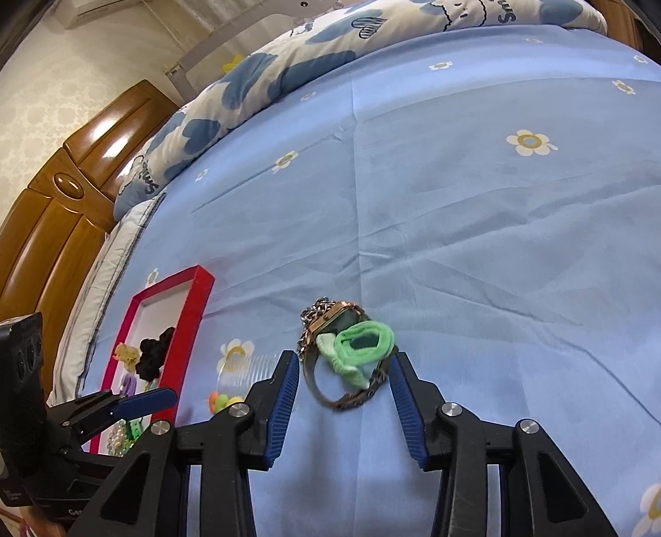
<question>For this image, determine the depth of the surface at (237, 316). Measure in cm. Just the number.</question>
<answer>25.0</answer>
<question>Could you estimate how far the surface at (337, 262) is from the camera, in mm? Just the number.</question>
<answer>224</answer>
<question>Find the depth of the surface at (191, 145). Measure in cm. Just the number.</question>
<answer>74.9</answer>
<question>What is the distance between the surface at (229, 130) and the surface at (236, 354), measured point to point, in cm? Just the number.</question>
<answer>78.6</answer>
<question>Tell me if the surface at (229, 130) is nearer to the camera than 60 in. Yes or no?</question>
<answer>yes</answer>
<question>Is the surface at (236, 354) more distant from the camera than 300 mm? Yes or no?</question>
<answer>no</answer>
